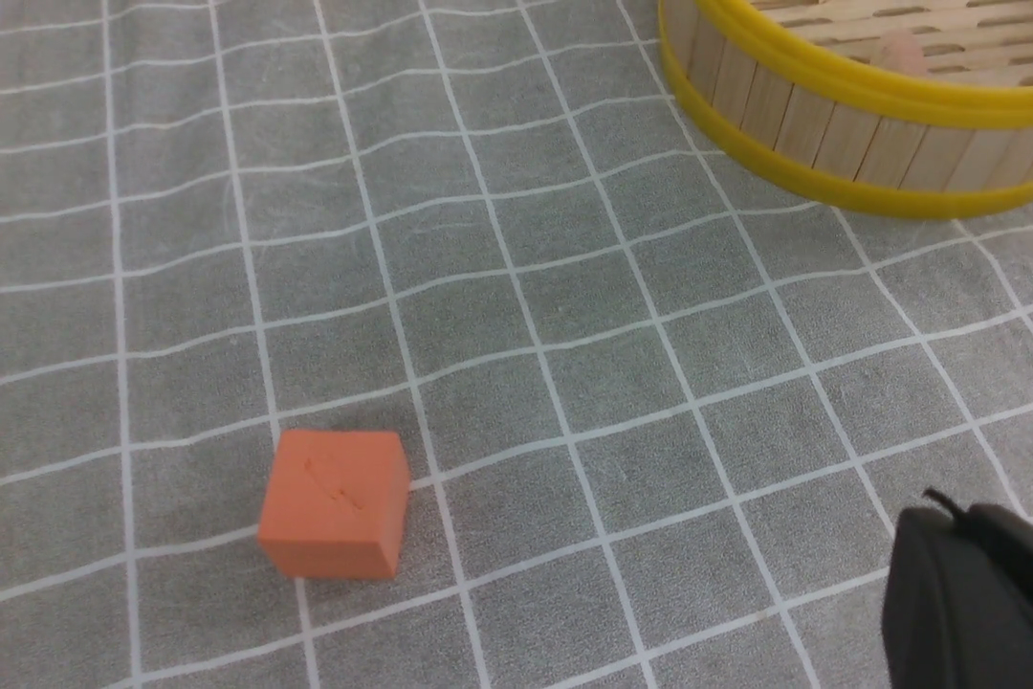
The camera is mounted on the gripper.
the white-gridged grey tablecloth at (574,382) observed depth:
13 inches.
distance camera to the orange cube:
10 inches.
